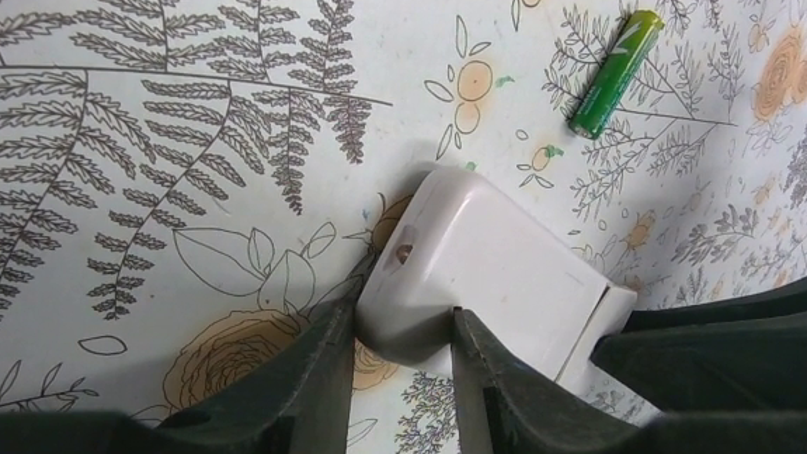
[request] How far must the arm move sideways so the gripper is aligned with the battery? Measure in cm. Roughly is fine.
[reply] 7 right
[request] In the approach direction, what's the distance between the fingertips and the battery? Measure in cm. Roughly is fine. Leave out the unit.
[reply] 8
